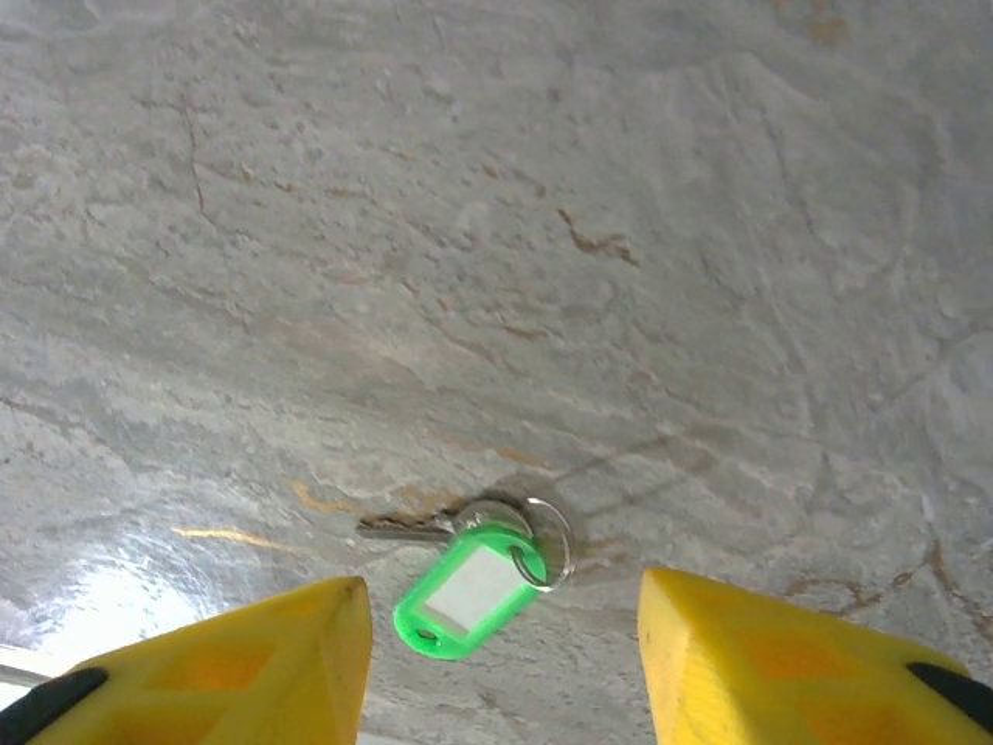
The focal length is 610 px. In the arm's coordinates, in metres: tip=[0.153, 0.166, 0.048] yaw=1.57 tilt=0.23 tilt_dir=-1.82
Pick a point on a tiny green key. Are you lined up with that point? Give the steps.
Tiny green key: pixel (474, 590)
Where the gripper would land: (543, 475)
Gap right in the picture ≈ -0.016 m
Gap up in the picture ≈ -0.033 m
Picture right, in the arm's axes = (cos(yaw), sin(yaw)) = (cos(1.57), sin(1.57)) = (0.001, 1.000)
Picture up, in the arm's axes = (-sin(yaw), cos(yaw)) = (-1.000, 0.001)
Move = gap right · picture right + gap up · picture up = -0.016 · (0.001, 1.000) + (-0.033) · (-1.000, 0.001) = (0.033, -0.016) m
Target = tip + move = (0.153, 0.166) + (0.033, -0.016) = (0.186, 0.150) m
Distance to move = √(0.033² + (-0.016)²) = 0.037 m
Lined up (within 0.02 m)? 0.037 ≥ 0.02, so no
